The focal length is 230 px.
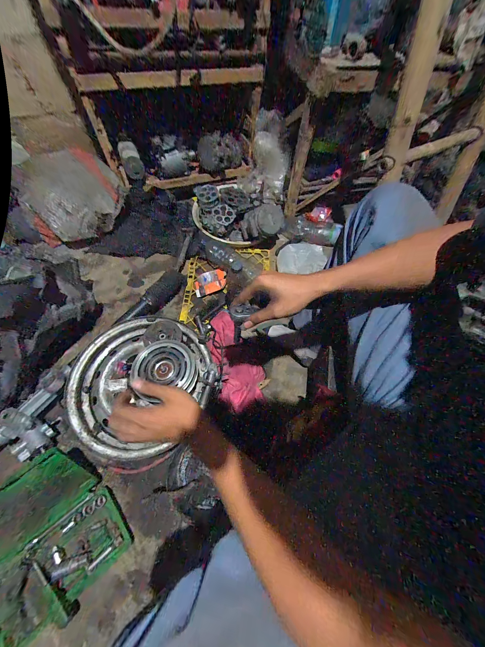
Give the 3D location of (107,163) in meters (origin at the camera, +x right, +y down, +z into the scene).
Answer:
(-0.496, -0.585, 0.851)

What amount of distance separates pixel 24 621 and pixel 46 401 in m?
0.443

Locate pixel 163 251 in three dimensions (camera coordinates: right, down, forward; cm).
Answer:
(-33.8, -30.5, 97.6)

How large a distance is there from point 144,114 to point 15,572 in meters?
1.267

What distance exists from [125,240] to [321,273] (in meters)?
0.889

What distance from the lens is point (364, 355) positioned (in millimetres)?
432

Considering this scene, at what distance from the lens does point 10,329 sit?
59.3 centimetres

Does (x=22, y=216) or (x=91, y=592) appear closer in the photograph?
(x=91, y=592)

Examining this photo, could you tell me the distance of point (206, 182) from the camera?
0.986m

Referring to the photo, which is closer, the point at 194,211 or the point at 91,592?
the point at 91,592

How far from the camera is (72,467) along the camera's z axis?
1.884 ft

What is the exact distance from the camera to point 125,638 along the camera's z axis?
0.201 meters

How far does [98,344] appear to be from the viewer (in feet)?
2.000

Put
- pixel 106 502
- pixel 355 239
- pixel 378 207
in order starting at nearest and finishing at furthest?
pixel 378 207
pixel 355 239
pixel 106 502

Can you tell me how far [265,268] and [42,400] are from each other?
0.845m

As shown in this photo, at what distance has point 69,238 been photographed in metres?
0.892

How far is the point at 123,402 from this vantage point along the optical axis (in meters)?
0.327

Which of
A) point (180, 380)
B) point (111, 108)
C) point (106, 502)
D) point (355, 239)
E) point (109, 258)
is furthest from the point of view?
point (109, 258)

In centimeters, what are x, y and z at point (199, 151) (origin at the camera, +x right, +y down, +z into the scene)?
(-18.1, -71.4, 97.1)

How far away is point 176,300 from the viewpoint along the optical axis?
33.24 inches

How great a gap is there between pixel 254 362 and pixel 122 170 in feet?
2.831

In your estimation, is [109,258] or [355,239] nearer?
[355,239]

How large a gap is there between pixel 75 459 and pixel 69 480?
0.156 feet
